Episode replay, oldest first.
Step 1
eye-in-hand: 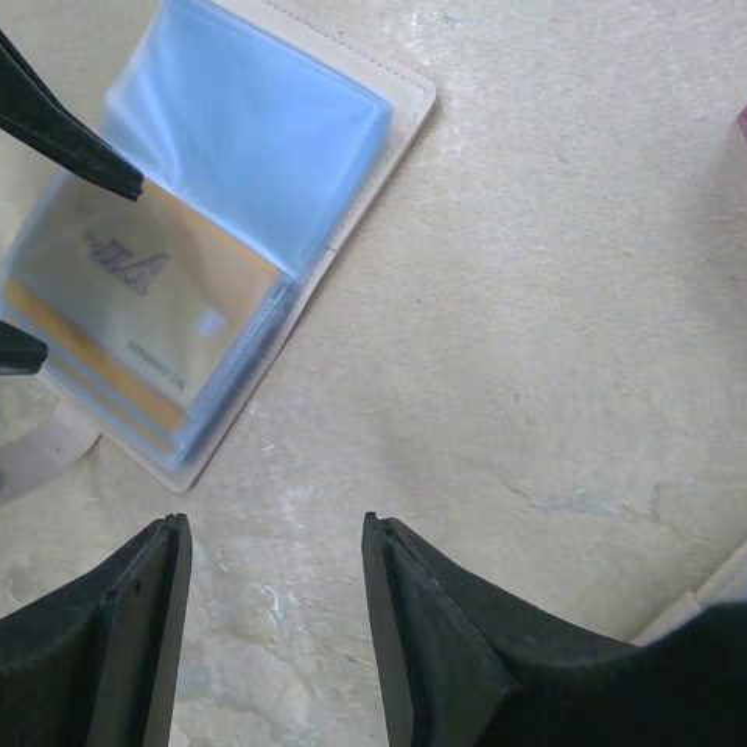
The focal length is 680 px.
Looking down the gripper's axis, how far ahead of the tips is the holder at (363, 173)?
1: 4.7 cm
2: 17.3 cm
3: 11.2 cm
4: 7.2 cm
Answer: 3: 11.2 cm
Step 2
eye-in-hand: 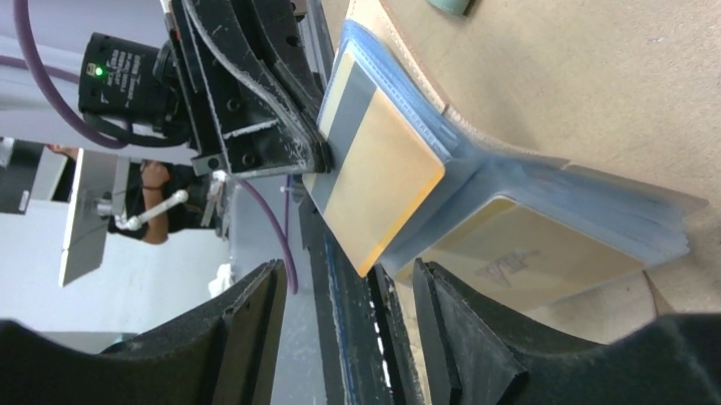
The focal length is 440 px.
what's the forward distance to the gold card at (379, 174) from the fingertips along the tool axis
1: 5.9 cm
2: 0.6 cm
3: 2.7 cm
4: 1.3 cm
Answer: 3: 2.7 cm
